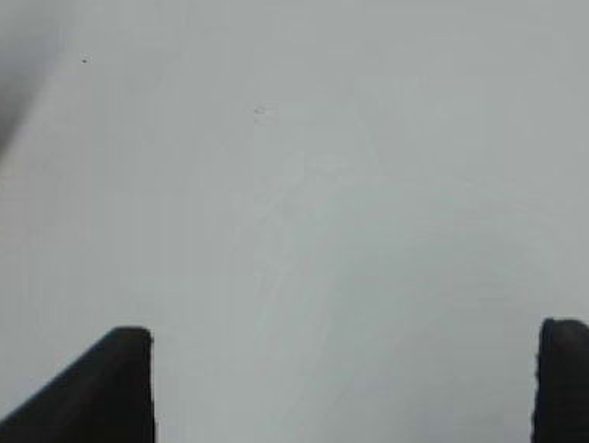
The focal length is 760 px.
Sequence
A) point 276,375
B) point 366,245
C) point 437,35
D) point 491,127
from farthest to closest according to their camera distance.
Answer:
point 437,35
point 491,127
point 366,245
point 276,375

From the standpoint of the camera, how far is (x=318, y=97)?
1.620 feet

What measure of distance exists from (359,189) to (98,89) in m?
0.19

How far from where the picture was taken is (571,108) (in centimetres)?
47.8

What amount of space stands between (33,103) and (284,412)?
0.872 feet

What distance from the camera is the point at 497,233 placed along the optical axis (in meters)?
0.42

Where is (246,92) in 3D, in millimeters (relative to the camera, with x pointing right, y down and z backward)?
(-30, -83, -500)

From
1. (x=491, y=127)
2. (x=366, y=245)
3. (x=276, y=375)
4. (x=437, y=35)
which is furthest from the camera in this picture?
(x=437, y=35)

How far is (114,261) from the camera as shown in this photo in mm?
426

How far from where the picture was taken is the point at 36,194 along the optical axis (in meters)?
0.46

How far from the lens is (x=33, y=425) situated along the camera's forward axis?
0.297 feet

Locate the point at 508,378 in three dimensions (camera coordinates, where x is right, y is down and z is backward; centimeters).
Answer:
(10.6, 7.7, -37.1)

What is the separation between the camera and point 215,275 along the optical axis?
1.367 ft

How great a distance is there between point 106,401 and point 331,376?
0.939 feet

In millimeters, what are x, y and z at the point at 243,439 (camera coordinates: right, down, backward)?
(-23, 102, -361)

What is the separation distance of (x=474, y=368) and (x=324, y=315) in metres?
0.08

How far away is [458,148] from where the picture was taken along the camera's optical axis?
0.46m

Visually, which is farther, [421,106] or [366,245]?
[421,106]

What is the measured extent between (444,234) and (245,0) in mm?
242

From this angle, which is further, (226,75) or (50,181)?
(226,75)

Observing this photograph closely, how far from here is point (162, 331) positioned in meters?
0.40

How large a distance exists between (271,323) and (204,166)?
11.6 centimetres

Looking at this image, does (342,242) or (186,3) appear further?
(186,3)
